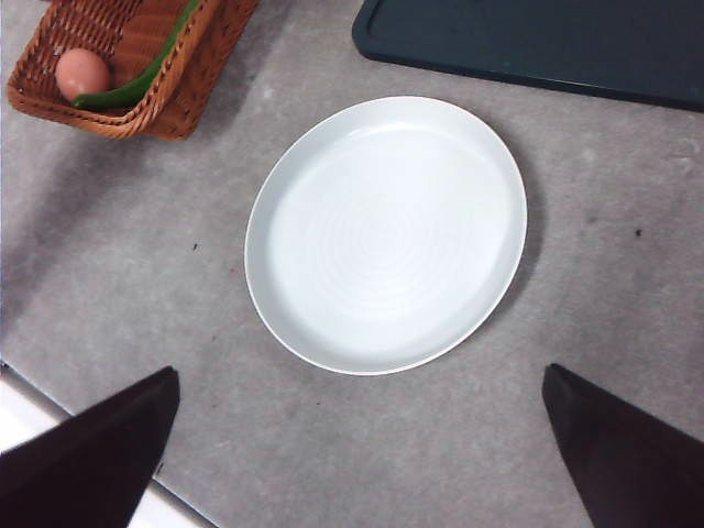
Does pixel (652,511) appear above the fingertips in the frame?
No.
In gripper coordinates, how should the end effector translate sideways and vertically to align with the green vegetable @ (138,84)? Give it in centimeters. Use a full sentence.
The in-plane displacement from the gripper axis to the green vegetable @ (138,84) amounts to 18.1 centimeters to the left and 6.1 centimeters up.
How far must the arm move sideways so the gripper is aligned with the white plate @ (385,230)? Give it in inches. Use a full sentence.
To line the gripper up with the white plate @ (385,230), it needs to move 0.6 inches to the right.
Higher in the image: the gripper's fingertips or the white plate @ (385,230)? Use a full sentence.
The white plate @ (385,230) is higher in the image.
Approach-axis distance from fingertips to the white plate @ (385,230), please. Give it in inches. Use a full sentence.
The approach-axis offset between the TCP and the white plate @ (385,230) is 8.2 inches.
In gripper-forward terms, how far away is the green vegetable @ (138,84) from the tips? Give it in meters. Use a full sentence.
The approach depth from the fingertips to the green vegetable @ (138,84) is about 0.327 meters.
